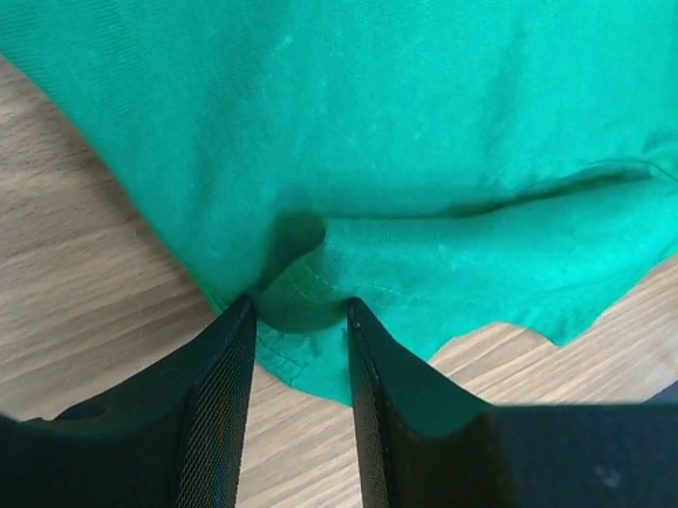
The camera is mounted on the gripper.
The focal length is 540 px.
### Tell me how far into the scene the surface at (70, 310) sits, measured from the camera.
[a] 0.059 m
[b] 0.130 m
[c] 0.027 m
b

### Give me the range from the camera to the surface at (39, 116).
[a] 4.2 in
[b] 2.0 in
a

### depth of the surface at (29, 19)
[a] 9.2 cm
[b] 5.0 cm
a

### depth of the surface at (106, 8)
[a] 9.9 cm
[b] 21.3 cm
a

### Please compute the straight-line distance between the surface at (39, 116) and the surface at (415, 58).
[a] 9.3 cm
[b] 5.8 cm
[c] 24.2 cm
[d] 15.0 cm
a

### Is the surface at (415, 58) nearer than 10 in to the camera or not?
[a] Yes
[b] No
a

